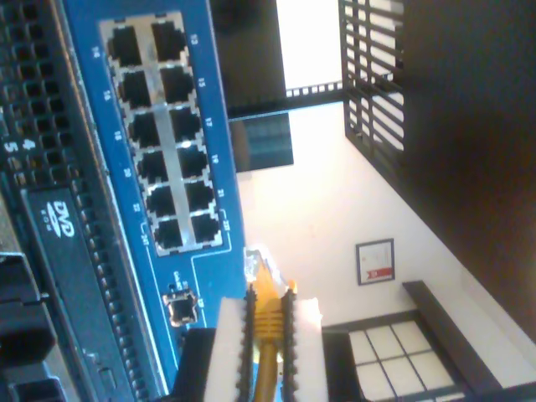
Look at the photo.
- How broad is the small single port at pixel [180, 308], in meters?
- 0.013 m
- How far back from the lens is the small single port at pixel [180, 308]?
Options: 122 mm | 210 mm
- 210 mm
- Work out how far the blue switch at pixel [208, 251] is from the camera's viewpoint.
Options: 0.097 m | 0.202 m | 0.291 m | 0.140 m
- 0.202 m
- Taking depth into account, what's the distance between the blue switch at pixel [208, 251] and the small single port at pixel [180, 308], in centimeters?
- 2.8 cm
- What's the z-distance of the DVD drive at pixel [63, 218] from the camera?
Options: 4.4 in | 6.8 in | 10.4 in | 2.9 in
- 6.8 in
